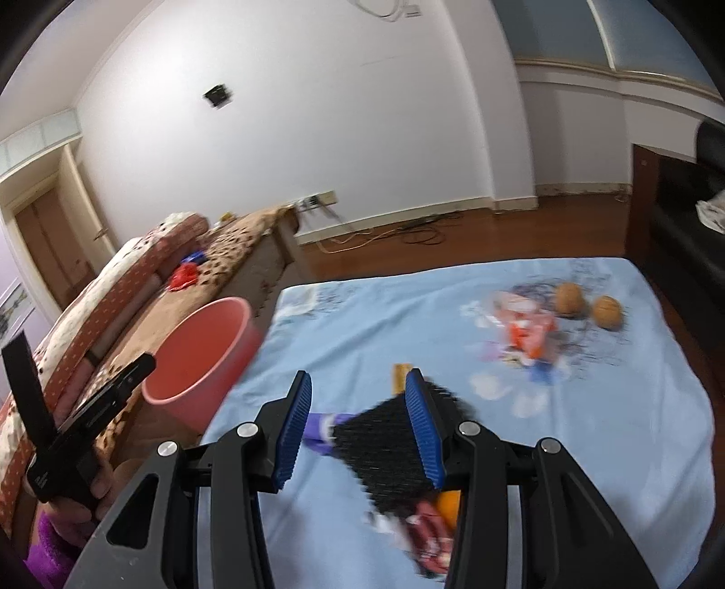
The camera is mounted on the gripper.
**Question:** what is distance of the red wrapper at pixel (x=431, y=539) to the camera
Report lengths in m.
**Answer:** 0.12 metres

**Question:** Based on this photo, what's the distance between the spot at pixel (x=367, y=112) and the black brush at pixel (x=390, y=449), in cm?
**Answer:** 166 centimetres

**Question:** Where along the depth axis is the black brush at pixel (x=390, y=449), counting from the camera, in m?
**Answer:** 0.17 metres

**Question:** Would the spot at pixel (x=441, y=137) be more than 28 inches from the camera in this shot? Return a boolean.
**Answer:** true

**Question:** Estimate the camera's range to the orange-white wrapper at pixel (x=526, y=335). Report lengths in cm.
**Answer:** 22 centimetres

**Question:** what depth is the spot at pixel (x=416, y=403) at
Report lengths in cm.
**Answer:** 10 centimetres

